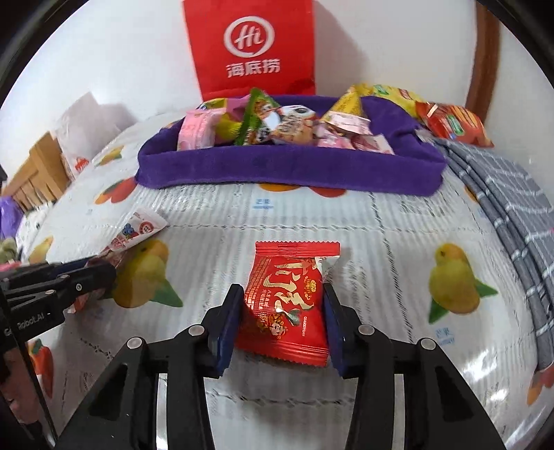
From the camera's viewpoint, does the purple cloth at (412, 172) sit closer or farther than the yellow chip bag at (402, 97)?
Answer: closer
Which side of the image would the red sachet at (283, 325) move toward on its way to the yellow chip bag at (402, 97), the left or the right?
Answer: right
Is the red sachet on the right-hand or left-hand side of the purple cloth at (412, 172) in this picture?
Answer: left
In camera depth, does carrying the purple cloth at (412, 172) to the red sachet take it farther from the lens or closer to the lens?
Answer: closer
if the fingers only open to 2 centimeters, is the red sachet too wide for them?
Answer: Yes.
